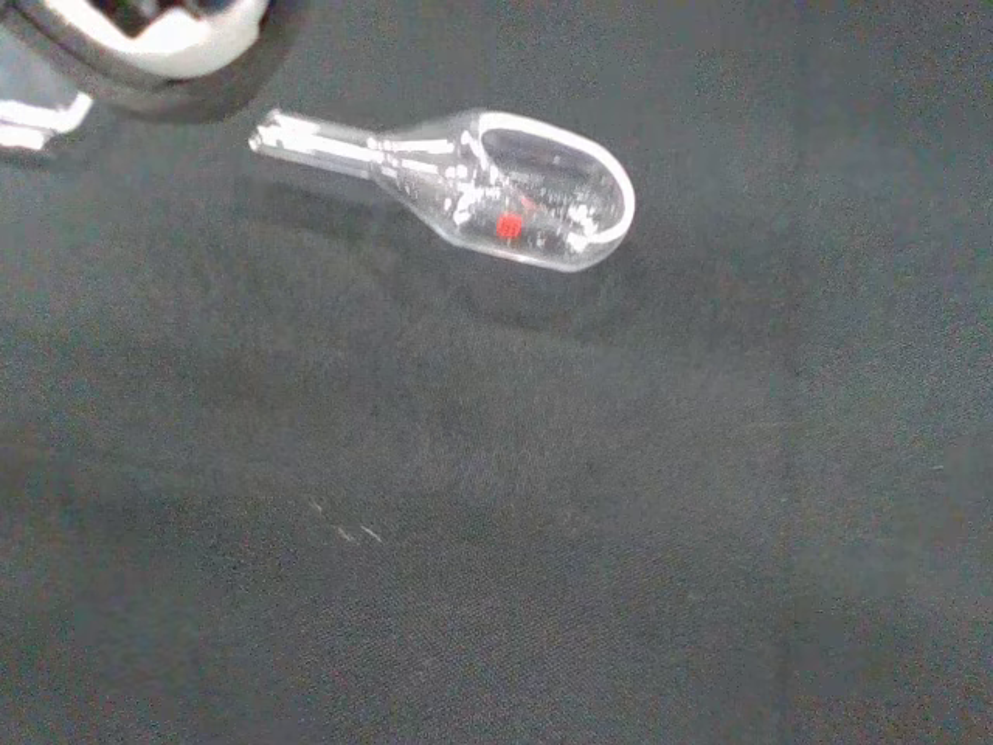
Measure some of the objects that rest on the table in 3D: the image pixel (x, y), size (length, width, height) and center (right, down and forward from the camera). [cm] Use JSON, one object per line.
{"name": "clear glass object", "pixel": [497, 183], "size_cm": [11.0, 3.3, 2.8], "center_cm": [-1.7, -5.5, 26.4]}

